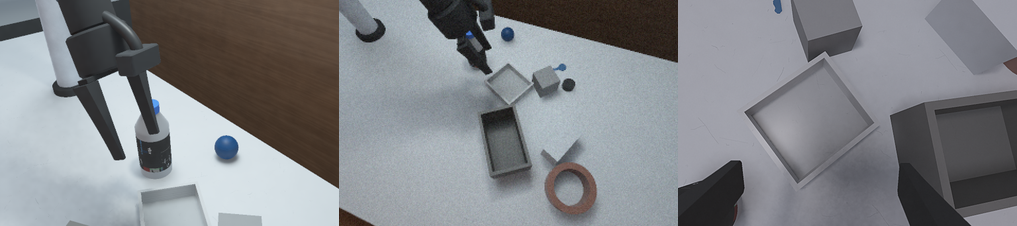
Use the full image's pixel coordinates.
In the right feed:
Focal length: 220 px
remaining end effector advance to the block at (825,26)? ~120 millimetres
